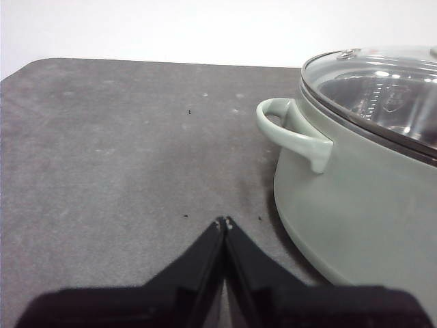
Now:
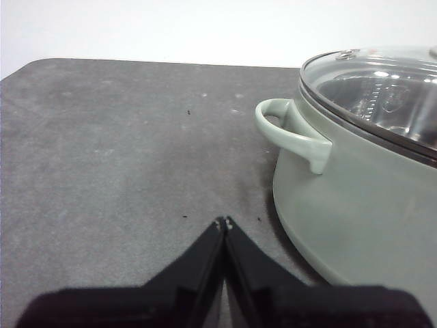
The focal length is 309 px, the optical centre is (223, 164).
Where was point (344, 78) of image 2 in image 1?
[345, 78]
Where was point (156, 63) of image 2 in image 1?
[156, 63]
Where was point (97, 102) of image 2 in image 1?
[98, 102]
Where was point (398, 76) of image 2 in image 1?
[399, 76]
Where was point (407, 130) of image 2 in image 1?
[407, 130]
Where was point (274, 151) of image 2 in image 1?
[275, 150]
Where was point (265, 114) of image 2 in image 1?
[266, 113]
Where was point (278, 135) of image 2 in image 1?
[279, 135]
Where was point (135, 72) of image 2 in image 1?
[136, 72]
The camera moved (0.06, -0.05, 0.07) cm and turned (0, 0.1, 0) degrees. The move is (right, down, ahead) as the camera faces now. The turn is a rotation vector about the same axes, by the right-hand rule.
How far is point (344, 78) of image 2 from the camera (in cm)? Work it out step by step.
In image 1: (345, 78)
Lens distortion: small
Without the rotation = (345, 78) rotated by (0, -0.1, 0) degrees = (344, 78)
Disparity in x = 344 - 344 = 0 px, too small to triangulate
Depth by eye: about 30.1 cm
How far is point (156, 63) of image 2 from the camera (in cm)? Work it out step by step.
In image 1: (156, 63)
Lens distortion: small
Without the rotation = (156, 63) rotated by (0, -0.1, 0) degrees = (155, 63)
Disparity in x = 155 - 156 = -1 px, too small to triangulate
Depth by eye: about 71.8 cm
